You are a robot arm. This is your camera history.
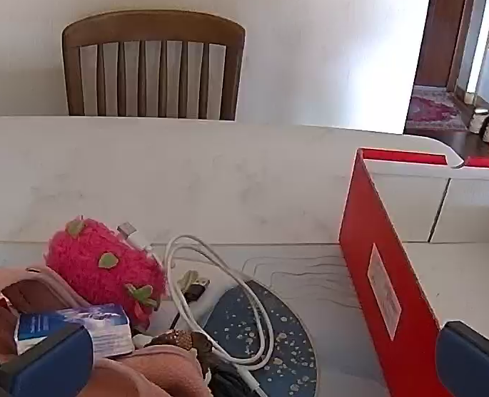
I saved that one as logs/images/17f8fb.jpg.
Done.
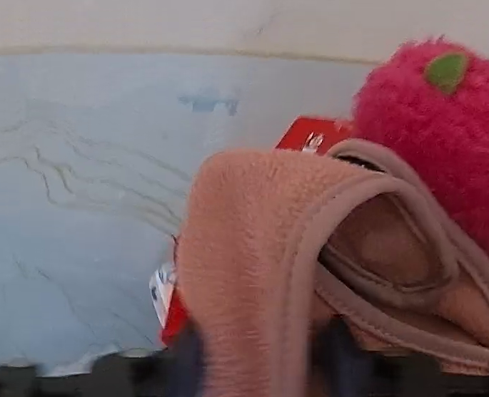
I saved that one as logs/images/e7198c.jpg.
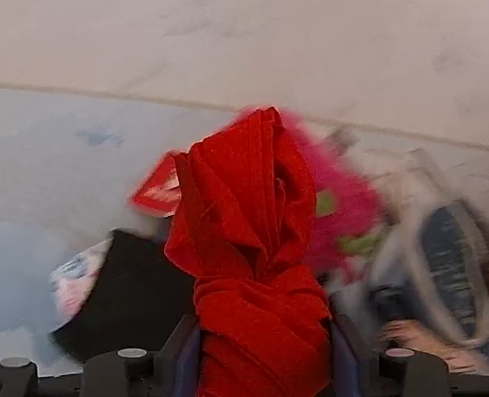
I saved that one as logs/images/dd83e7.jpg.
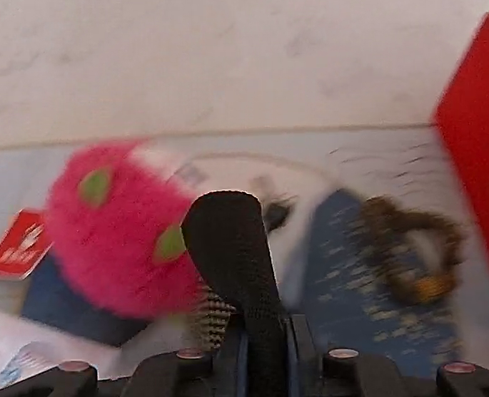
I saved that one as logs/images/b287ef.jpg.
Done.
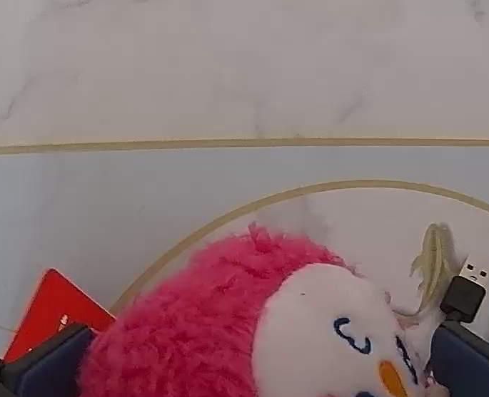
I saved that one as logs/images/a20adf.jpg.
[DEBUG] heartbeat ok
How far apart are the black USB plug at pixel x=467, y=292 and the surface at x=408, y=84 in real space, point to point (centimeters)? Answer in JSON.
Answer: {"result_cm": 10}
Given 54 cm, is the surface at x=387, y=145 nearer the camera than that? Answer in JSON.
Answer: {"result": true}
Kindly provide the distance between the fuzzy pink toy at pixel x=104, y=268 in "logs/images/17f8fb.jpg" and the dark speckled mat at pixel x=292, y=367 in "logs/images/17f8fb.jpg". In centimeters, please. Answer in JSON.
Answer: {"result_cm": 16}
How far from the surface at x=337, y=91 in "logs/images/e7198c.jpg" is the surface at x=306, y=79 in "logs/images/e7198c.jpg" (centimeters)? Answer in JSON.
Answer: {"result_cm": 2}
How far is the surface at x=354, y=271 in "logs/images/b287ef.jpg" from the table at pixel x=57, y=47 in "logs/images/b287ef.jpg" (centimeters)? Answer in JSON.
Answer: {"result_cm": 28}
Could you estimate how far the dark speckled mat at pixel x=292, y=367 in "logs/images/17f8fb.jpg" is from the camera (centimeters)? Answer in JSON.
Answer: {"result_cm": 40}
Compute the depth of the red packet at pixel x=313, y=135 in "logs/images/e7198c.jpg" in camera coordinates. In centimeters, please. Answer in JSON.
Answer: {"result_cm": 25}
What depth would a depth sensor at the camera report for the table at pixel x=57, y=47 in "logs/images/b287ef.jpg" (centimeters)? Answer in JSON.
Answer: {"result_cm": 40}
